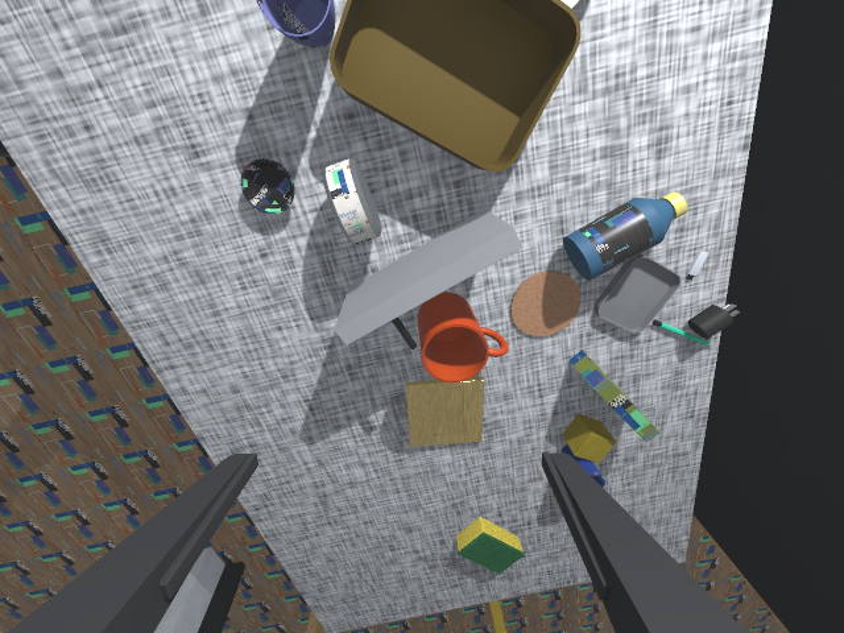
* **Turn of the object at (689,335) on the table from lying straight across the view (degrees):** 23
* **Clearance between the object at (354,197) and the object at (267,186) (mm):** 42
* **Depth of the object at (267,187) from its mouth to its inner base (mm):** 14
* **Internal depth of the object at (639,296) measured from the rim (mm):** 11
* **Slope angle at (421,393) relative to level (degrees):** 0
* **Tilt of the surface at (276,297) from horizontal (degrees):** 0
